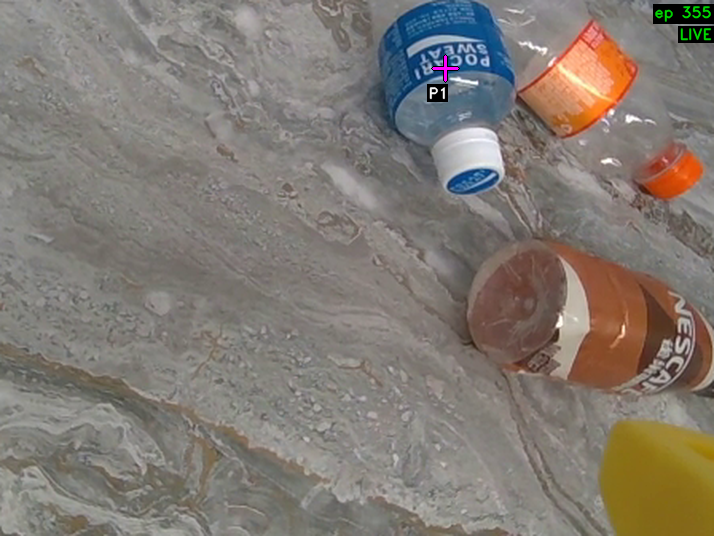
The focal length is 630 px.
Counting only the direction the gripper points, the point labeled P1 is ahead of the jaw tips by 0.23 m.
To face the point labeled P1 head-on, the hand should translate 0.07 m to the right and 0.01 m up.
